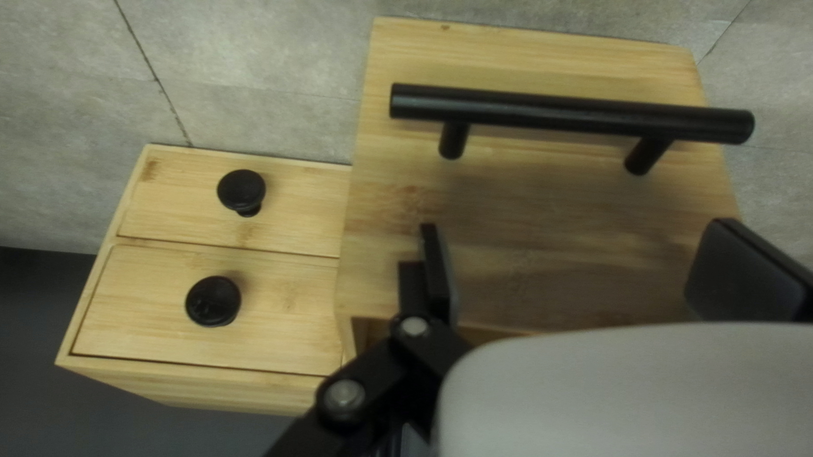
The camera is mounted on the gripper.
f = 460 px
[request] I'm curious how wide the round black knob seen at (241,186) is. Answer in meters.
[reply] 0.029 m wide.
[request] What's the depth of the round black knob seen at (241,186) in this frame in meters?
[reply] Somewhere near 0.298 m.
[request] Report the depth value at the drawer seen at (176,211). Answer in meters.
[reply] It's roughly 0.310 m from the lens.
